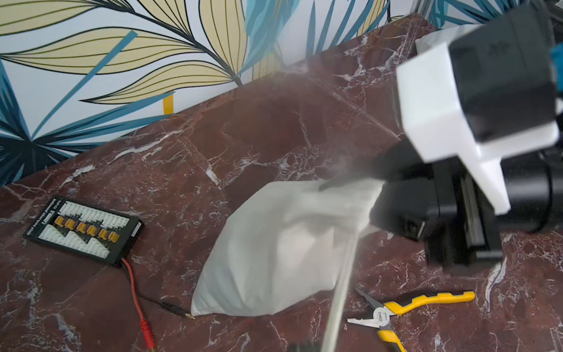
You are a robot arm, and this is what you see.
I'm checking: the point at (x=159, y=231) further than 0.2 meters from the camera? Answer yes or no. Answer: yes
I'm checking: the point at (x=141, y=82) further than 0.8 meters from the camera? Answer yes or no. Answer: no
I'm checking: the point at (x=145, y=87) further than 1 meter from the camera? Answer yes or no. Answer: no
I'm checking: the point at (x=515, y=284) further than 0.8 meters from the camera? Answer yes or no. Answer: no
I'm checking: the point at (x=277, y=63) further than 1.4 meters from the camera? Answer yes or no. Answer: no
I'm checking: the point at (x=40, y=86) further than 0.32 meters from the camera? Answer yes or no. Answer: yes
